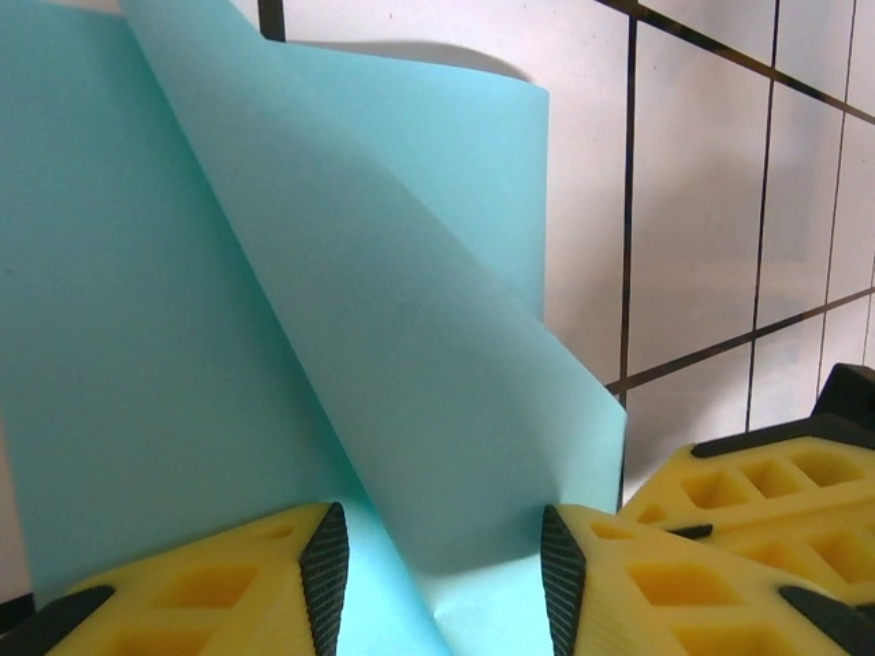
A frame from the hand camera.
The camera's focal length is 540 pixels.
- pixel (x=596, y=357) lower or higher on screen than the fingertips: higher
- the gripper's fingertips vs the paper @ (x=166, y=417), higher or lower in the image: lower
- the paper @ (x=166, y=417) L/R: left
